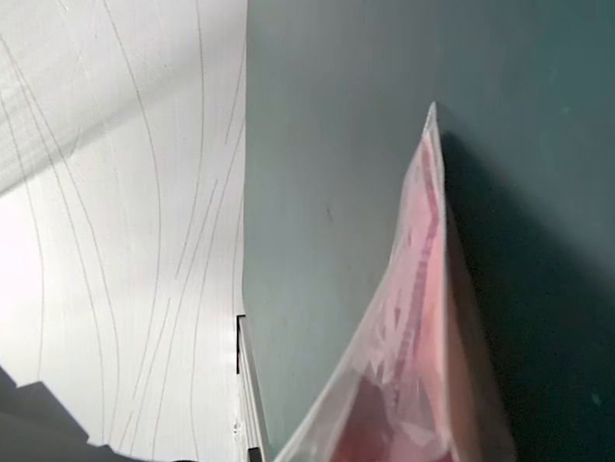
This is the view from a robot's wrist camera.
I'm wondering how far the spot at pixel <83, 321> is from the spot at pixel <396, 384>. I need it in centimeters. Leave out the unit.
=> 66
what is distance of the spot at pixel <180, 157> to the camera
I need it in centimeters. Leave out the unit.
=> 65
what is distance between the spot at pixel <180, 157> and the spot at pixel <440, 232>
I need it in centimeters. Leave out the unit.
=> 57
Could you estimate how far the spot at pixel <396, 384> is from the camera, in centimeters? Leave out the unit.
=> 11
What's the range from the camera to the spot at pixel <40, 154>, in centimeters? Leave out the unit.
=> 62
